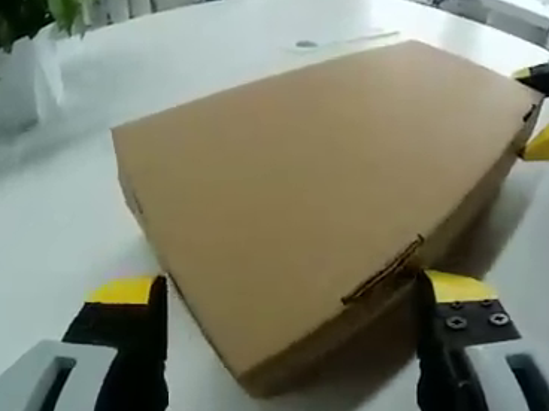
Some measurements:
**Check whether point (284, 109) lies at a greater depth than point (328, 249).**
yes

**Looking at this photo, what's the depth of point (308, 236)? A rough figure will do.**
11 centimeters

**Say which is more distant from the camera: point (369, 240) or point (275, 171).**
point (275, 171)

